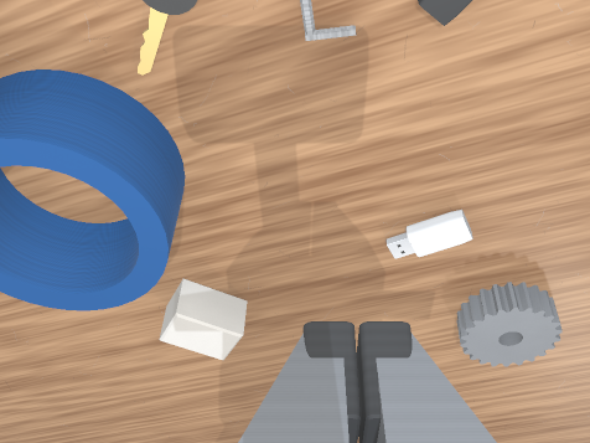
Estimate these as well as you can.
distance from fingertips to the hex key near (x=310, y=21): 167 millimeters
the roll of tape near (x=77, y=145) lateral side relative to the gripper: left
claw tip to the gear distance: 257 millimeters
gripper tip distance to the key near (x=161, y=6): 181 millimeters
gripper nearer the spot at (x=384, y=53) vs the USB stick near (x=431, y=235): the spot at (x=384, y=53)
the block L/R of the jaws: left
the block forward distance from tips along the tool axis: 148 millimeters
